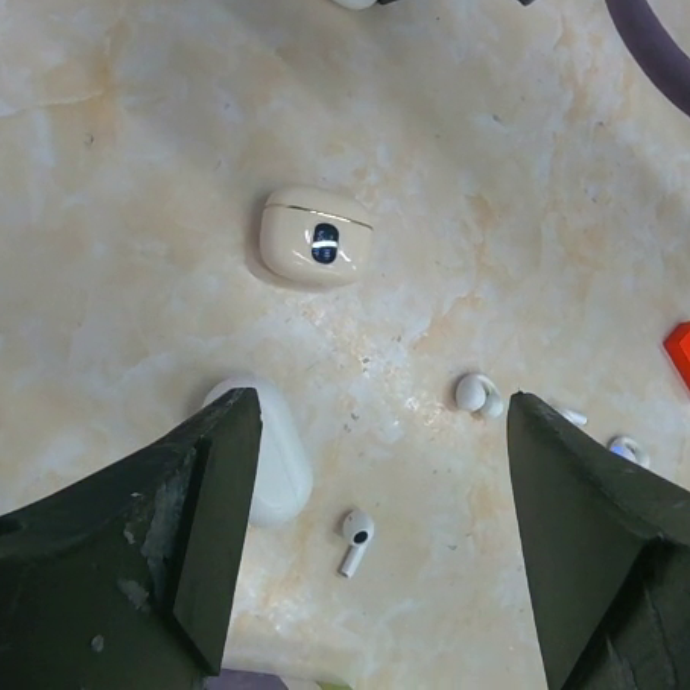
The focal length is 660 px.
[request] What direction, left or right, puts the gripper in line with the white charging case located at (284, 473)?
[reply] left
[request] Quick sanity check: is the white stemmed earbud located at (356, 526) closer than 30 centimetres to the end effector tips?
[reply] yes
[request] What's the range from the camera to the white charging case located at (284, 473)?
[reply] 28.3 centimetres
